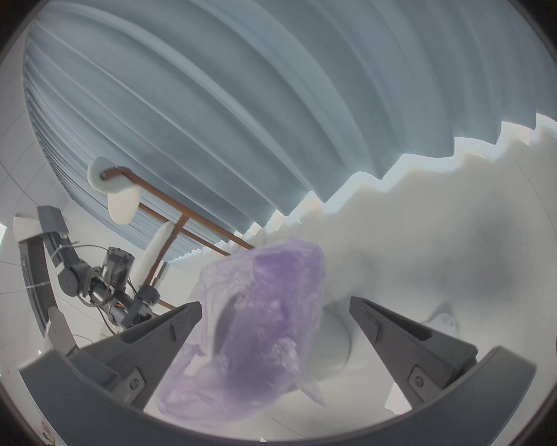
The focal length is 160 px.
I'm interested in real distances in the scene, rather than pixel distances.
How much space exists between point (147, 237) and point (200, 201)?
5.398 feet

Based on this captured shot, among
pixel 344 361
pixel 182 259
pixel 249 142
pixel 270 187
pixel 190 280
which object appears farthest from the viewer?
pixel 182 259

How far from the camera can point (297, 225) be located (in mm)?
707

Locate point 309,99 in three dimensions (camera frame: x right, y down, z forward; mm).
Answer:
(87, -347, 381)

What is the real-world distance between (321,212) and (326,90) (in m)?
0.430

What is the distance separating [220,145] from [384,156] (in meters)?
0.534

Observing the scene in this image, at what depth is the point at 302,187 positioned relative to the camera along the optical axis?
0.683 metres

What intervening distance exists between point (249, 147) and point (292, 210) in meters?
0.326

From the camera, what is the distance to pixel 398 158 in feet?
1.443

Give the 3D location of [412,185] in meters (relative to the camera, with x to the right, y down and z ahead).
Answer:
(0.401, -0.114, 0.390)

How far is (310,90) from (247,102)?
0.171 m

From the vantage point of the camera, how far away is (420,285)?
26.0 centimetres

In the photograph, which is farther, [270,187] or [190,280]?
[190,280]

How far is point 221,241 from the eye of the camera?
1135 millimetres

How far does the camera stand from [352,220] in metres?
0.504

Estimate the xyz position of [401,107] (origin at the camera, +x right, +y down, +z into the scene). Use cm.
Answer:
(32.2, -30.3, 30.2)

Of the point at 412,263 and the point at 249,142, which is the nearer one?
the point at 412,263

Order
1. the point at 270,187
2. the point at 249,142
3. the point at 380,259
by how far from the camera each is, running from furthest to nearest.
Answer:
the point at 270,187, the point at 249,142, the point at 380,259

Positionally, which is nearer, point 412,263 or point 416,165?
point 412,263

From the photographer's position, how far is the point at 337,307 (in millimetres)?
381

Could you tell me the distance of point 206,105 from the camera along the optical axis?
426mm

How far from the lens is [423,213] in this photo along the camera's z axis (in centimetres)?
32.9

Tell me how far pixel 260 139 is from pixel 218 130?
146 millimetres
